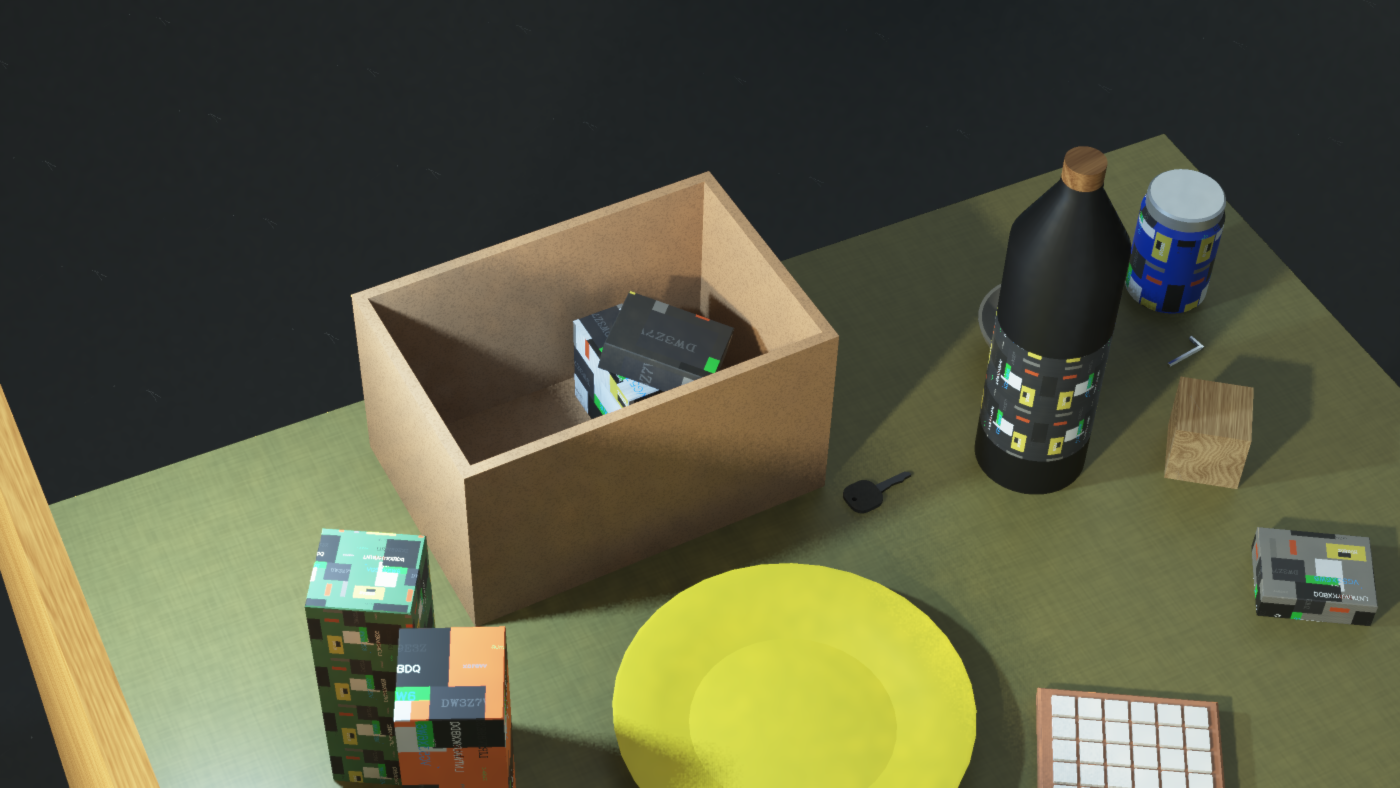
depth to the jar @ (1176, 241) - 191 cm
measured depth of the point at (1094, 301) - 169 cm
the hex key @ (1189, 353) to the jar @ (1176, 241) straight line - 10 cm
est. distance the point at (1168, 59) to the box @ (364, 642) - 205 cm
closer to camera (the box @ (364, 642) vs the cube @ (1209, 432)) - The box
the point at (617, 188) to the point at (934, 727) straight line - 150 cm
